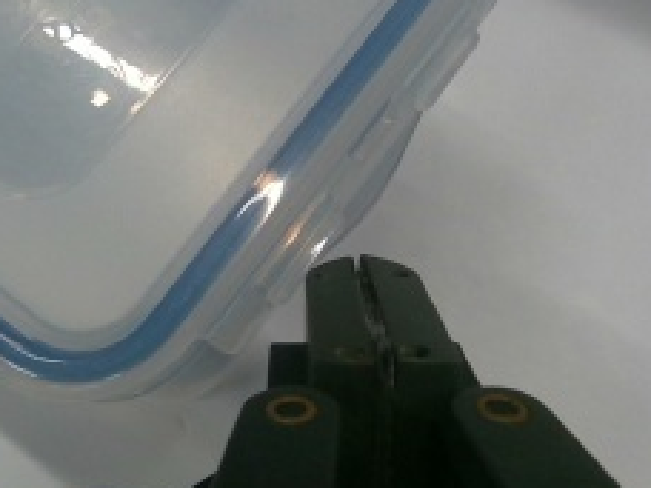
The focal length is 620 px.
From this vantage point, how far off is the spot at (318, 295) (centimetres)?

10.5

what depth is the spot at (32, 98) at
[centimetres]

17.3

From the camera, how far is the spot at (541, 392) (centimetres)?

15.0

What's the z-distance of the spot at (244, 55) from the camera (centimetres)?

17.8

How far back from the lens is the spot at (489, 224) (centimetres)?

16.5

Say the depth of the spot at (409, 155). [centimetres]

17.2

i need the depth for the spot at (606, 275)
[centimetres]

16.0

